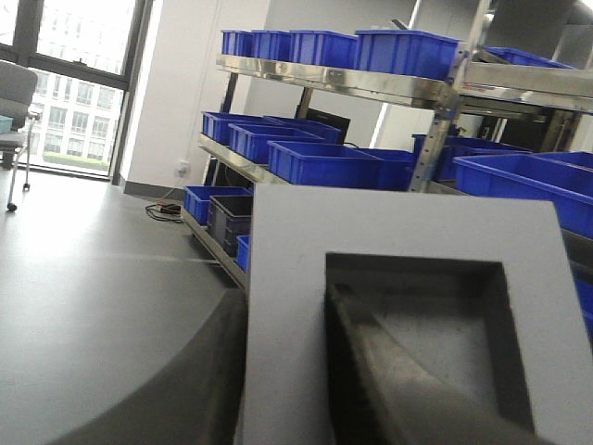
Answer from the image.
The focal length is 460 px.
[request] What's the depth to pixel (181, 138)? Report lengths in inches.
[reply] 161.2 in
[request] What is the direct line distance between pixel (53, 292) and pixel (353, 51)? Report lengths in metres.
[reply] 1.774 m
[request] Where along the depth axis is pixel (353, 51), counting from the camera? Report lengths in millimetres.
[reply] 2044 mm
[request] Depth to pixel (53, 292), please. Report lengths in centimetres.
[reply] 215.4 cm
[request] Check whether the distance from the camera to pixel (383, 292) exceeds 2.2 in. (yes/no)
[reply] Yes
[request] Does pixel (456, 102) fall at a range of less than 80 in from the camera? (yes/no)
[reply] Yes
